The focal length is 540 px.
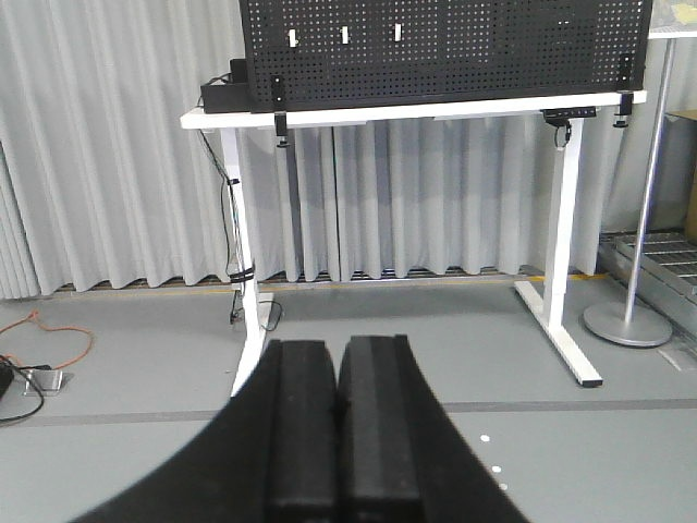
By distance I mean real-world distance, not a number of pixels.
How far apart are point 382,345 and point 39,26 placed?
231.1cm

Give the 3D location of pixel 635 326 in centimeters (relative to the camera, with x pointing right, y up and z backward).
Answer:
(100.9, -29.5, -183.0)

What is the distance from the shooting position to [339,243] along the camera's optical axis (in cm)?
221.7

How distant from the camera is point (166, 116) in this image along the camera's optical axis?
2069 mm

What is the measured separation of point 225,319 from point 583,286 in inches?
56.17

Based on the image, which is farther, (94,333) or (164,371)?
(94,333)

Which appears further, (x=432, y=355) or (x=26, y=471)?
(x=432, y=355)

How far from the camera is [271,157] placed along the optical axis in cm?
213.6

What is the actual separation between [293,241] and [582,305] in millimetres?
1146

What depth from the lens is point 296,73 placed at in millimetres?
1322

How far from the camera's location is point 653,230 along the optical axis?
2318mm

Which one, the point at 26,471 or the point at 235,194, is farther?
the point at 235,194

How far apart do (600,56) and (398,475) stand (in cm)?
147.3

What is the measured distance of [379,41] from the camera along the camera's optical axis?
1.297m

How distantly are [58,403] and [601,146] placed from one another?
2.073 meters

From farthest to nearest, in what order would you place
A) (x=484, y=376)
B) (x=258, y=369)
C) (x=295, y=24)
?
(x=484, y=376), (x=295, y=24), (x=258, y=369)

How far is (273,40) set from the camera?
50.96 inches

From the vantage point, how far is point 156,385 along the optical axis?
168.0cm

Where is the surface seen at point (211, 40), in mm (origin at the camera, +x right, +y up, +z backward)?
(-467, 743, -2024)

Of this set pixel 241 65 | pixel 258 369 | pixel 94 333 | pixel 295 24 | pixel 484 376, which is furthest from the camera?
pixel 94 333

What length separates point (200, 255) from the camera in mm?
2311

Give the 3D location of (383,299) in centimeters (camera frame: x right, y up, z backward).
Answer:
(19.1, -24.3, -216.4)

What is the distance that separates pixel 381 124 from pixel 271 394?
6.623 ft
